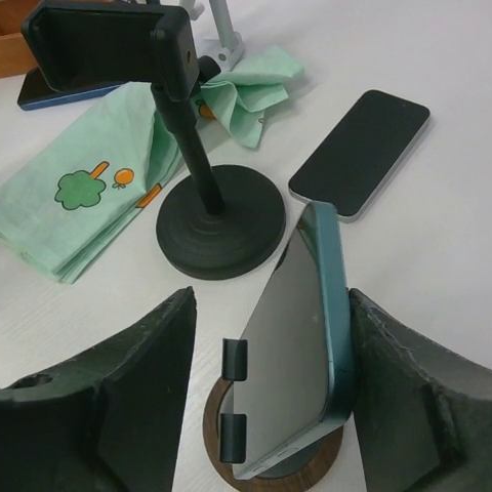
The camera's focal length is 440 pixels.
Suppose a hand presses on the camera-view left side of the phone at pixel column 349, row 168 and shoves it sideways; will the phone go away from the gripper or toward the gripper?
Answer:
away from the gripper
Would shifting the gripper slightly leftward, as seen by the camera, bring it nearer to the phone?
Answer:
no
